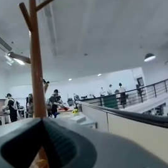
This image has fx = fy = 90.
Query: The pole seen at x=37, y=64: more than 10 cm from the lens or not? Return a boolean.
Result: True
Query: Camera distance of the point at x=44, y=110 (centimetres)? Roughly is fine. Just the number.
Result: 23
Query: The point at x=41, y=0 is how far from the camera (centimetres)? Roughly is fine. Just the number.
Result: 146
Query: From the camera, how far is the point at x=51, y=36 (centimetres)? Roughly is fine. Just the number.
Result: 291
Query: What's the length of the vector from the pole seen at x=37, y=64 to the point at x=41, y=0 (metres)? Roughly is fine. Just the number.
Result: 2.25
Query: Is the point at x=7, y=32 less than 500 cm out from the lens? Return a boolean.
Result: True
